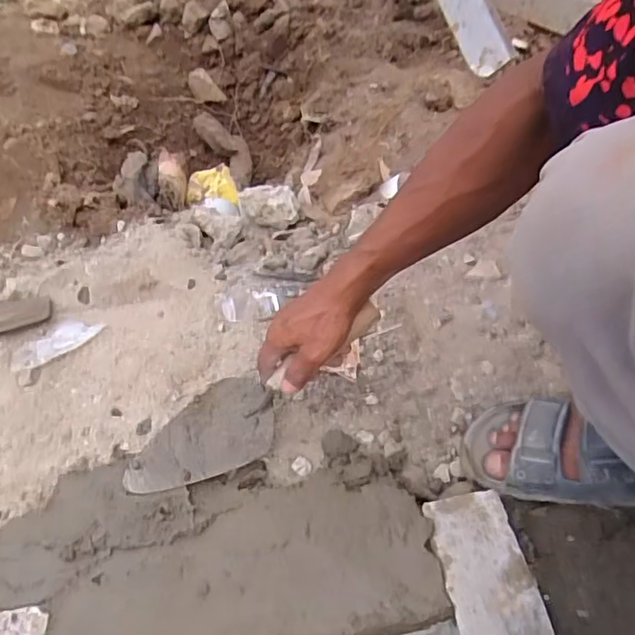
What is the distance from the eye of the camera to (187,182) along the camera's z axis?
1054 millimetres

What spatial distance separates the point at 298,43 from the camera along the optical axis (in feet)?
4.293

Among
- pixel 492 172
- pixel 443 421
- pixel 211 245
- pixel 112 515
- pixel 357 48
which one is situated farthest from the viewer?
pixel 357 48

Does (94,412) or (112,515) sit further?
(94,412)

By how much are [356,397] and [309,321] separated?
192 mm

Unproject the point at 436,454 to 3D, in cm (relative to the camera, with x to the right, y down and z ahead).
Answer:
(13.0, 14.9, 60.9)

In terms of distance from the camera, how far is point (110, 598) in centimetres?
49.5

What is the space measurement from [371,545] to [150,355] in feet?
1.140

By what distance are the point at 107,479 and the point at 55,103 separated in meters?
0.855

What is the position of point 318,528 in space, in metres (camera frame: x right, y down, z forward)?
(0.001, 0.201, 0.533)

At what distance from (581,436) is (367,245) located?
27.7 cm

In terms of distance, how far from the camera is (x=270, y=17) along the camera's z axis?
4.379 feet

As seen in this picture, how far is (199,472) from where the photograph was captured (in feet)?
1.857

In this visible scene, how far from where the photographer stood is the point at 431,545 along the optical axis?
507 mm

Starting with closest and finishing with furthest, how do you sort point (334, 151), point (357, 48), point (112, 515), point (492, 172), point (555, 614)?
point (492, 172)
point (555, 614)
point (112, 515)
point (334, 151)
point (357, 48)

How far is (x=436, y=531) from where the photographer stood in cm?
51.4

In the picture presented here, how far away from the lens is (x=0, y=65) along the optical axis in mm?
1216

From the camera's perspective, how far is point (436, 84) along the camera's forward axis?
1133mm

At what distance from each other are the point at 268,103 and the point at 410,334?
32.28 inches

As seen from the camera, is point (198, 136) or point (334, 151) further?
point (198, 136)

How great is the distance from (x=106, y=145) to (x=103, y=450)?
0.685m

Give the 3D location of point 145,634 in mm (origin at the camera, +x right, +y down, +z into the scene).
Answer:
(-147, 270, 477)

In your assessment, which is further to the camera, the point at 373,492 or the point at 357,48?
the point at 357,48
